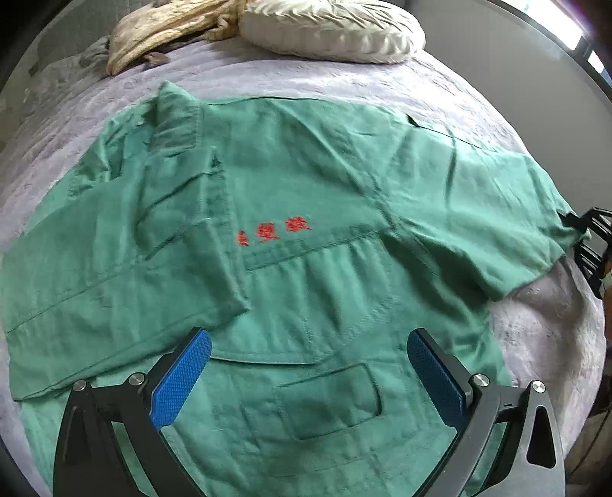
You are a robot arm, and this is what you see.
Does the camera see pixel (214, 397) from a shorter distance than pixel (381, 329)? yes
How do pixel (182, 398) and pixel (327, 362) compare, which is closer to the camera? pixel (182, 398)
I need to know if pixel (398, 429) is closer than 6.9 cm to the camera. no
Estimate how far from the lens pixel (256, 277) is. about 13.7 cm
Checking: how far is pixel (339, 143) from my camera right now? about 16.6 cm
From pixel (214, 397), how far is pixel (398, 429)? about 11.1 cm
